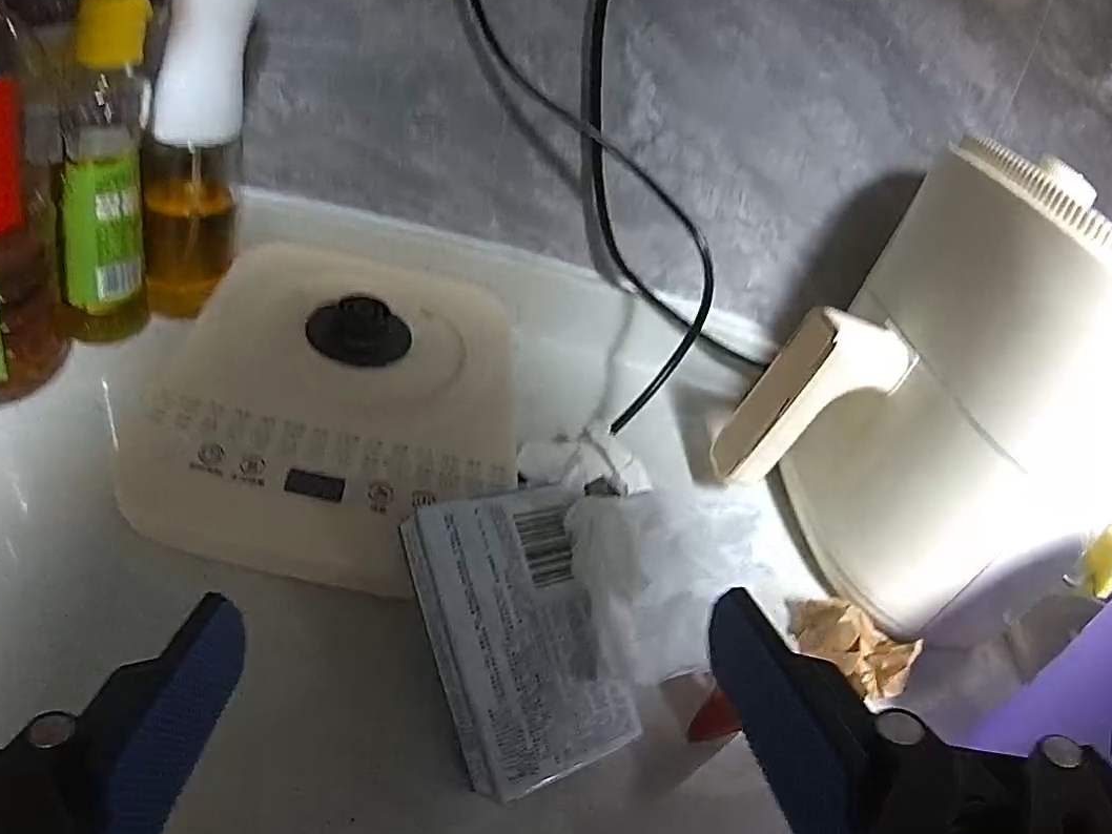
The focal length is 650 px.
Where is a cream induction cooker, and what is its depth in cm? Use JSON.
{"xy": [335, 393], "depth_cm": 29.9}
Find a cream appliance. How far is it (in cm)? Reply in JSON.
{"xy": [1012, 370], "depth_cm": 21.8}
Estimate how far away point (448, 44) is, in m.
0.32
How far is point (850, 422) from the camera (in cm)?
32.1
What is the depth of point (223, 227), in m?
0.34
